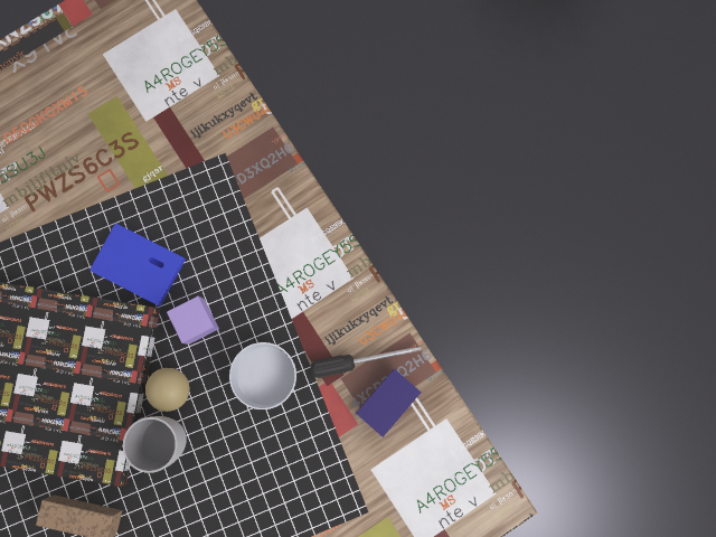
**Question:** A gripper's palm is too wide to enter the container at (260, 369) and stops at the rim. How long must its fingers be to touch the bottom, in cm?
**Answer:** roughly 3 centimeters

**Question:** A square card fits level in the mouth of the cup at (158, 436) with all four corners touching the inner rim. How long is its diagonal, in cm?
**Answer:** roughly 5 centimeters

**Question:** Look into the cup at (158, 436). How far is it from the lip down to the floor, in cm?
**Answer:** roughly 6 centimeters

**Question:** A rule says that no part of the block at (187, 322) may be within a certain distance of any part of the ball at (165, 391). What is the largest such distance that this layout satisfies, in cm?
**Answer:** roughly 3 centimeters

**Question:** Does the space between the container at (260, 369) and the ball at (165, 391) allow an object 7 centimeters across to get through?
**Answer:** no

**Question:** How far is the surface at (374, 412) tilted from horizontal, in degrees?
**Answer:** roughly 0°

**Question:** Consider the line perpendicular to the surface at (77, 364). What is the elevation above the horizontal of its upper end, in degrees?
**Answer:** roughly 90°

